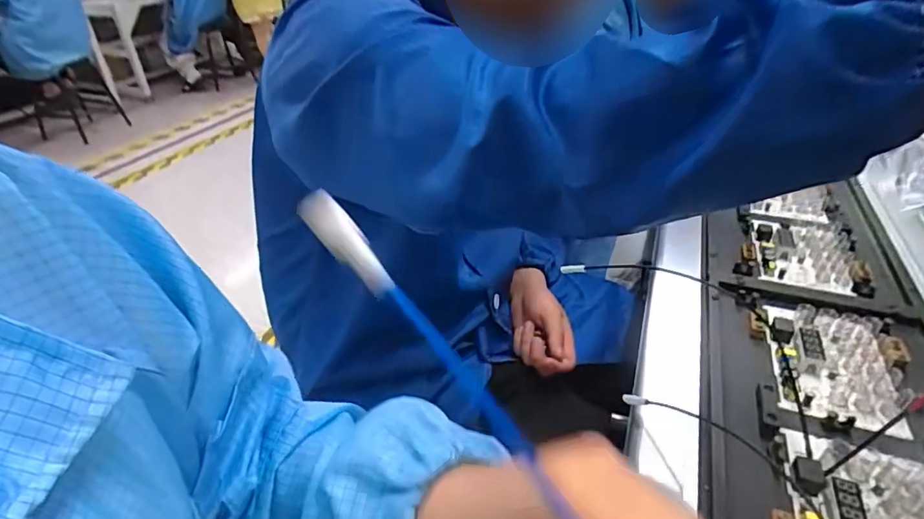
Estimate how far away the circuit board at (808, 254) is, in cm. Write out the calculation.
Edge pixels: (759, 254), (854, 254)
Real span ~ 10.9 cm
Span in pixels = 854 - 759 = 95 px
Focal length ~ 510 px
Depth = focal length * real span / span in pixels = 510 * 10.9 / 95 = 58.5 cm
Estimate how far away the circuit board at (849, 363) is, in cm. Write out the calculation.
Edge pixels: (765, 307), (900, 409)
Real span ~ 14.7 cm
Span in pixels = sqrt((900 - 765)**2 + (409 - 307)**2) = 169 px
Depth = focal length * real span / span in pixels = 510 * 14.7 / 169 = 44.4 cm
